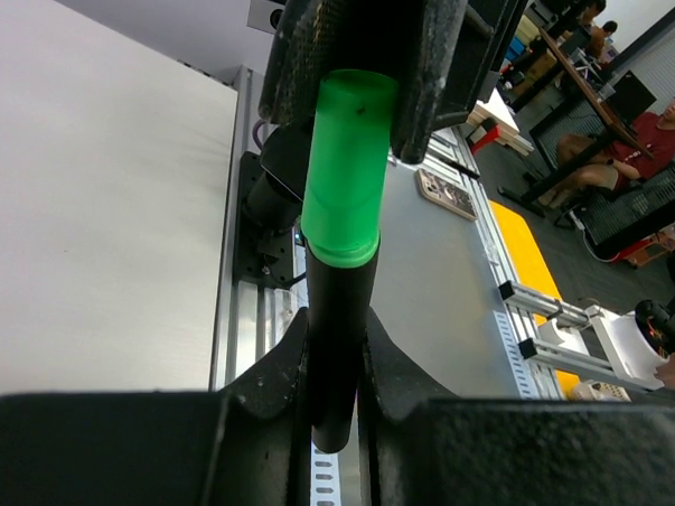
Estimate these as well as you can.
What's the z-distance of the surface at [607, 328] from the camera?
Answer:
34.0 inches
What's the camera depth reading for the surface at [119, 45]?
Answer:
22.4 inches
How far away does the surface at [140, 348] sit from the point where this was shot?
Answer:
14.6 inches
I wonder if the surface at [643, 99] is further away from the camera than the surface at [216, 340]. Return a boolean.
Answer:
True
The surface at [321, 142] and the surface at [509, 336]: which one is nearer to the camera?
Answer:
The surface at [321, 142]
